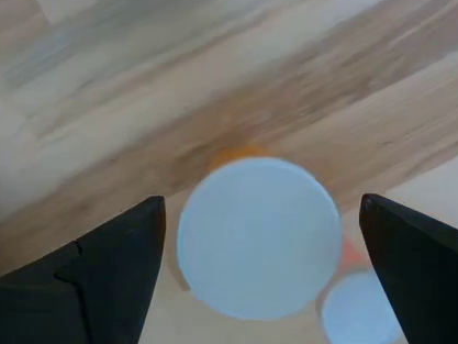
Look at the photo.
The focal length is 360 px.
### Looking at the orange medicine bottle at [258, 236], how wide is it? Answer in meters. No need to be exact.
approx. 0.04 meters

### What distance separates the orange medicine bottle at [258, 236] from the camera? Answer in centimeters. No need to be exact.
approx. 9 centimeters

